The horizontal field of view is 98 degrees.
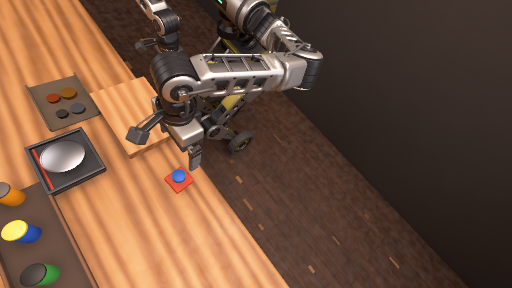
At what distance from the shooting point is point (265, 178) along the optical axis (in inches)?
62.71

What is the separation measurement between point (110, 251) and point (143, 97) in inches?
17.65

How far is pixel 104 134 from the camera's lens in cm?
66.5

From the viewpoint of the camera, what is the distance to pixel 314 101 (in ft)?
6.029

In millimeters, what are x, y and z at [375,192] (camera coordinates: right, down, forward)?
(940, 382, 1772)

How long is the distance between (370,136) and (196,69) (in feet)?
5.077

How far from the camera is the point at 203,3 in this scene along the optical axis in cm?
234.5

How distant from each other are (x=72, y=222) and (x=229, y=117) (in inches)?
33.78

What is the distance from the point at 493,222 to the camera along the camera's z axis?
1.270 m

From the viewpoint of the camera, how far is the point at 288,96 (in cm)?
203.7

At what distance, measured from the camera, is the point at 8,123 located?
61.3cm

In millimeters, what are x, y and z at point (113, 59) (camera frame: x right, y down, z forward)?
(-511, -303, 808)

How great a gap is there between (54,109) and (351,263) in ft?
5.511

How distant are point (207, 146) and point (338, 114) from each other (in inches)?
39.83

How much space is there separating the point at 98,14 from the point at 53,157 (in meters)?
2.029

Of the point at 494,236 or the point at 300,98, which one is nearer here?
the point at 494,236

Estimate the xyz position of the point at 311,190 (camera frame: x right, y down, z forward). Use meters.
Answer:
(0.404, 0.338, 1.638)

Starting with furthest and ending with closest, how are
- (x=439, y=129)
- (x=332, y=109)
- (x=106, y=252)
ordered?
(x=332, y=109), (x=439, y=129), (x=106, y=252)

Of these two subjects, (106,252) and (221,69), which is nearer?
(221,69)

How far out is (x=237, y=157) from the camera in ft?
5.314

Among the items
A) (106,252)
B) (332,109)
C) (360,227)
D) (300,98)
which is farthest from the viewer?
(300,98)

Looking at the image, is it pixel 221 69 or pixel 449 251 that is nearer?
pixel 221 69

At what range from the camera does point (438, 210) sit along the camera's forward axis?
4.851 feet
